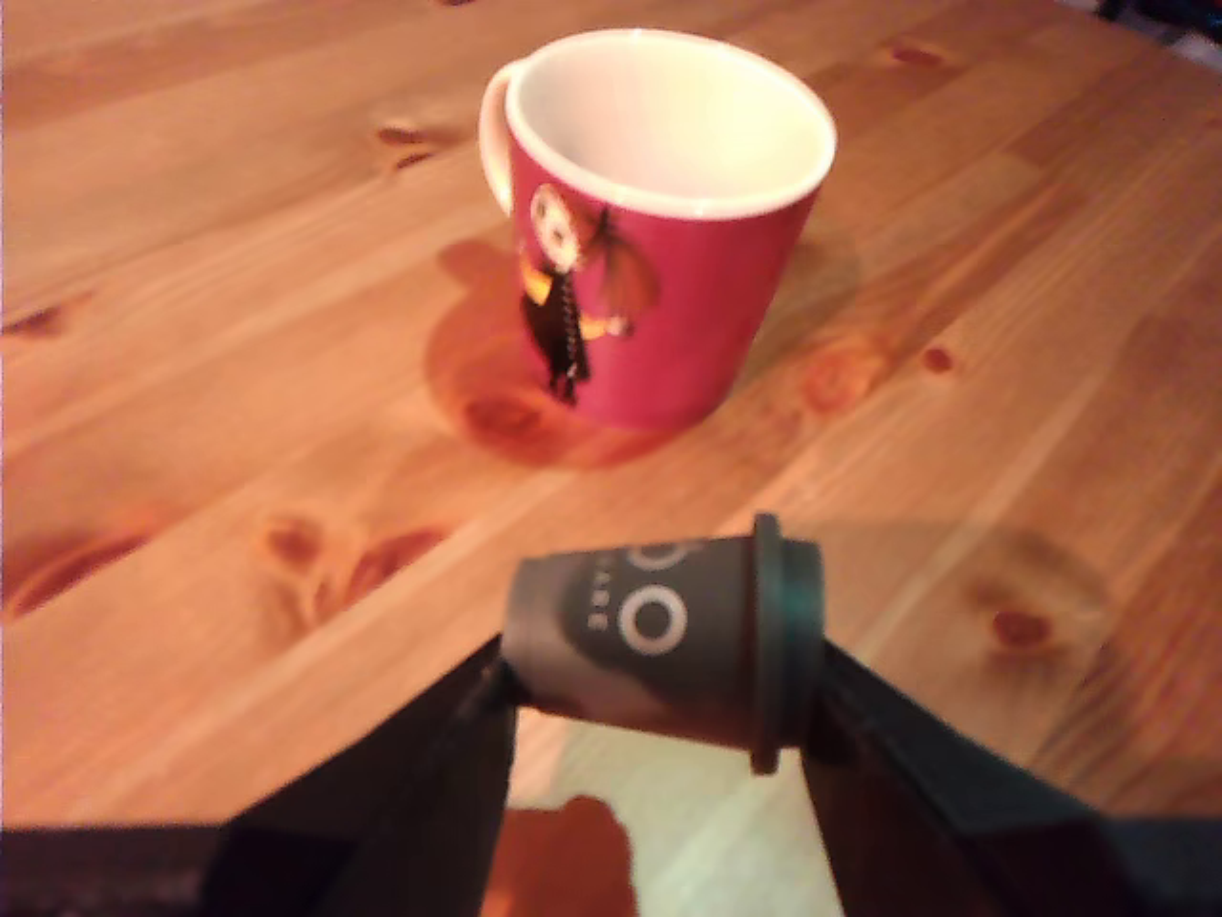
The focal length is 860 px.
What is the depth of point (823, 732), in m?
0.105
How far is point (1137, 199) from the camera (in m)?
0.379
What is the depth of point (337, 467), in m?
0.234
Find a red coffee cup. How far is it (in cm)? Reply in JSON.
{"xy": [692, 287], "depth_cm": 20.8}
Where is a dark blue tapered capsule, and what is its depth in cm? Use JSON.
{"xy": [652, 640], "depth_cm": 10.6}
